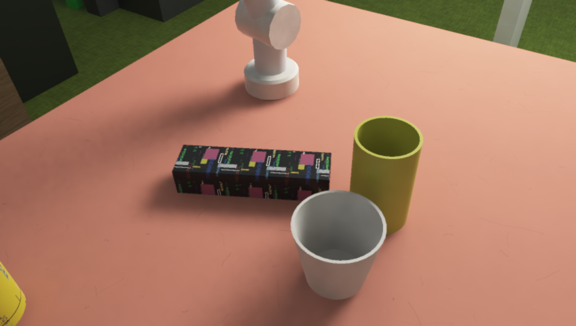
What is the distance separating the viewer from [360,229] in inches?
18.68

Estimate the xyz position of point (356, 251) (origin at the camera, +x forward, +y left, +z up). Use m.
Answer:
(0.490, -0.071, -0.091)

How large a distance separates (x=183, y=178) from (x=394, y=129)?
24.8cm

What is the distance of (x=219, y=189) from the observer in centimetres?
56.4

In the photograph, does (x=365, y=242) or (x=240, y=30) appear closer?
(x=365, y=242)

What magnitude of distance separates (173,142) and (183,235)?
0.168 metres

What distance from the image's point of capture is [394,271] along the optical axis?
0.485 metres

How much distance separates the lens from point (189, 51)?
0.835m

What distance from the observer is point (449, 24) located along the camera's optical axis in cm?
230.9

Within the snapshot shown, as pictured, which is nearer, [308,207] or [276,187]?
[308,207]

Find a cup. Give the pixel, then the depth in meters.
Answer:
(339, 239), 0.495 meters

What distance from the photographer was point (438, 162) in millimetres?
604

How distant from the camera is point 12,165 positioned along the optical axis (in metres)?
0.625

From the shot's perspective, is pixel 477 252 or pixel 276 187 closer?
pixel 477 252

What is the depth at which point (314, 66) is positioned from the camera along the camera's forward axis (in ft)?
2.576

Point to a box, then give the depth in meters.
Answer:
[251,172], 0.546 meters

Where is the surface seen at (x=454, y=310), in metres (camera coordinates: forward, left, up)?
(0.451, -0.158, -0.140)

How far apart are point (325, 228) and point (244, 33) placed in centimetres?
33.7

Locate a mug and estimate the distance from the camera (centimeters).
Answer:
(386, 172), 45.7 centimeters

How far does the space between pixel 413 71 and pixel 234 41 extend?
320mm
